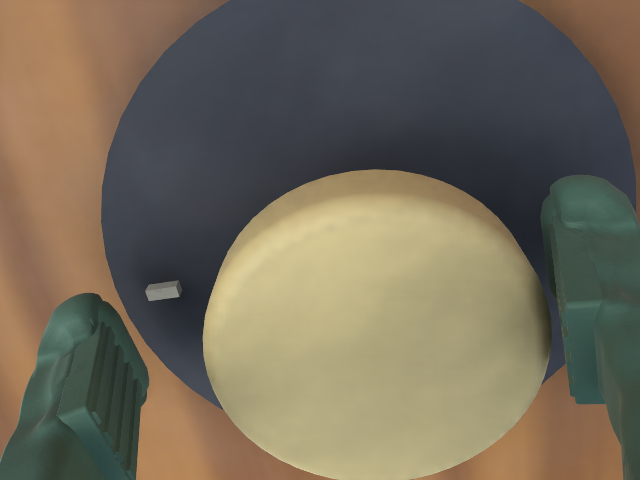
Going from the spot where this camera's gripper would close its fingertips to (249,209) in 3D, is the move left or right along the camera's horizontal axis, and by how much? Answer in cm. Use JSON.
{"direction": "left", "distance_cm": 1.9}

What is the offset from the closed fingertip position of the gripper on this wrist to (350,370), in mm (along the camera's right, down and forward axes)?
(4, 13, -25)

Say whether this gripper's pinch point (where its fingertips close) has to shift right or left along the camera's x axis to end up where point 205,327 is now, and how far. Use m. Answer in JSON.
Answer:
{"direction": "left", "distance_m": 0.023}

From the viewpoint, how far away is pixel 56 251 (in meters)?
0.164

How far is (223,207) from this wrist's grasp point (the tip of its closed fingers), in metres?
0.033

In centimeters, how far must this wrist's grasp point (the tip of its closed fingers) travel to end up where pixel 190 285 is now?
3.9

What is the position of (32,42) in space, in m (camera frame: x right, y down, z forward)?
(-0.068, -0.047, 0.139)

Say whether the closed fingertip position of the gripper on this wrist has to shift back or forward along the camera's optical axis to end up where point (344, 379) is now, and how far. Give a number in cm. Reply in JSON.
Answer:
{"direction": "back", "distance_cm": 2.4}

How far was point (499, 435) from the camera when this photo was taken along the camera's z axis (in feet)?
0.384

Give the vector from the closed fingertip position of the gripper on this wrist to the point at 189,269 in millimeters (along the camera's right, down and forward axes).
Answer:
(-35, -4, 14)

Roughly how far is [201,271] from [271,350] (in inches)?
1.89

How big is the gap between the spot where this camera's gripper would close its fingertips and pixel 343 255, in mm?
37

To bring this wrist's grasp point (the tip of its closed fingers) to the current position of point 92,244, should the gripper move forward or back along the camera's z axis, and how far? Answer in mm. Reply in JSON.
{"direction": "forward", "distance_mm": 28}

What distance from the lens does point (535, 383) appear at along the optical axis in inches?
4.37

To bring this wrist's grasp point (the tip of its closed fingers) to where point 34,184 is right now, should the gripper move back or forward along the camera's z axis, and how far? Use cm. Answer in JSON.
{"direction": "forward", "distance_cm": 2.0}

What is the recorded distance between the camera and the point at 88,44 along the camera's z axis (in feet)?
0.457

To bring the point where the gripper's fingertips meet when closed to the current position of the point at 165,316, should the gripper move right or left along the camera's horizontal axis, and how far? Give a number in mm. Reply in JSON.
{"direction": "left", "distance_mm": 43}

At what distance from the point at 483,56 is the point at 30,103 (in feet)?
0.355

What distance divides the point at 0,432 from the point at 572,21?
207 mm

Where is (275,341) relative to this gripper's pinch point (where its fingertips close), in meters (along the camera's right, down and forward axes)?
(-0.010, 0.007, -0.028)
